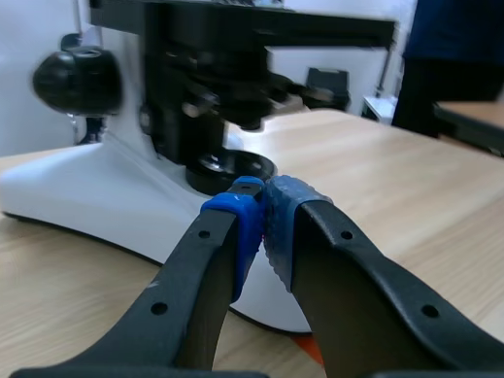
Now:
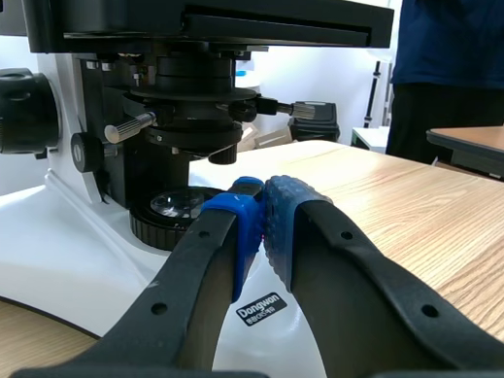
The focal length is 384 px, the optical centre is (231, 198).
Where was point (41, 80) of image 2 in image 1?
[108, 55]
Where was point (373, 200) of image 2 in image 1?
[375, 169]
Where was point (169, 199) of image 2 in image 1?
[213, 157]
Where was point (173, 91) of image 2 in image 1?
[228, 77]
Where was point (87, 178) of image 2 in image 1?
[146, 139]
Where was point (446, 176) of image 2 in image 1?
[446, 150]
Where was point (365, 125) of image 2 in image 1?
[377, 95]
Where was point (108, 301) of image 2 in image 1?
[168, 234]
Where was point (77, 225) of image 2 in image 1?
[137, 176]
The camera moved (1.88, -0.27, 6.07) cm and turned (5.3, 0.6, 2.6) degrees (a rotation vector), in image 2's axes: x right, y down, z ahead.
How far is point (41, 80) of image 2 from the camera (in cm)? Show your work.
Match in image 1: (108, 55)
Lens distortion: small
Without the rotation = (108, 55) rotated by (-5.3, -0.6, -2.6) degrees = (102, 99)
Disparity in x = 102 - 41 = 61 px
Pixels from centre = 102 - 231 = -129 px
Depth = (focal length * move right - pixels from centre * move ahead) / disparity = (384 * 1.88 - (-129) * 6.07) / 61 = (721.92 - (-783.03)) / 61 = 1504.95 / 61 = 24.7 cm
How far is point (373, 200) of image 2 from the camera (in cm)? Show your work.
Match in image 1: (375, 169)
Lens distortion: small
Without the rotation = (375, 169) rotated by (-5.3, -0.6, -2.6) degrees = (369, 198)
Disparity in x = 369 - 373 = -4 px, too small to triangulate
Depth ≈ 46.8 cm
